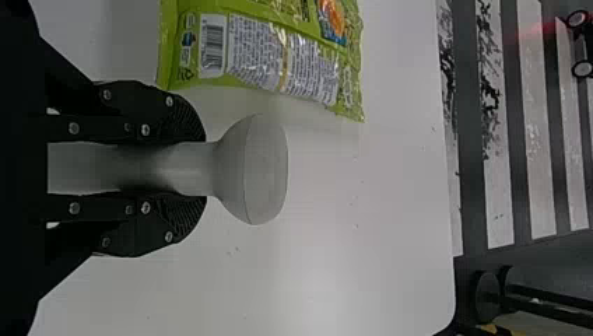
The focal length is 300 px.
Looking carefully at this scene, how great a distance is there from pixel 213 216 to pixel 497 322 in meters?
2.35

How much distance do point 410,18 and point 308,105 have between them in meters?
0.27

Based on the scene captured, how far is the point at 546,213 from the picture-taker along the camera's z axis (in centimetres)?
267.6

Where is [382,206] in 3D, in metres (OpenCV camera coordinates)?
(0.112, 0.055, 0.420)

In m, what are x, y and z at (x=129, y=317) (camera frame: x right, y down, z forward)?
(-0.140, 0.123, 0.246)

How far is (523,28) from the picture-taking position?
2691mm

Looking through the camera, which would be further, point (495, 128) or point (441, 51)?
point (495, 128)

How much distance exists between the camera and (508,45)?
249.1 centimetres

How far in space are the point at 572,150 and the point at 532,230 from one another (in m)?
1.39

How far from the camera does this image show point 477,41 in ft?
7.21

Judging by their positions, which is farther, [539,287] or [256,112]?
[539,287]

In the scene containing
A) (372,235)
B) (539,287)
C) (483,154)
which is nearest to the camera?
(372,235)

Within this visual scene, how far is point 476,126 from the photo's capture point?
2092 millimetres

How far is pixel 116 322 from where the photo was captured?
9.48 inches

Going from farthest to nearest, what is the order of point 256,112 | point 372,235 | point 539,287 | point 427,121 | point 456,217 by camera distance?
point 539,287
point 456,217
point 427,121
point 372,235
point 256,112

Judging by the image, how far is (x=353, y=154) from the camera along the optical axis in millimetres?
396

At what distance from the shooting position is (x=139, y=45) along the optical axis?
26.5 centimetres

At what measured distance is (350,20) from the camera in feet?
1.17

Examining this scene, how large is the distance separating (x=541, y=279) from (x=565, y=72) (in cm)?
224.5

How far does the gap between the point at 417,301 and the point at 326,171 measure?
9.91 inches

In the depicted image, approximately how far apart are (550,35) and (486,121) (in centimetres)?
178.9

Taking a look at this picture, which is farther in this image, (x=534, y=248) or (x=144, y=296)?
(x=534, y=248)

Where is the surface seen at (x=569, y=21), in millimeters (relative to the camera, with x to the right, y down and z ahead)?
(2947, -1591, 3317)
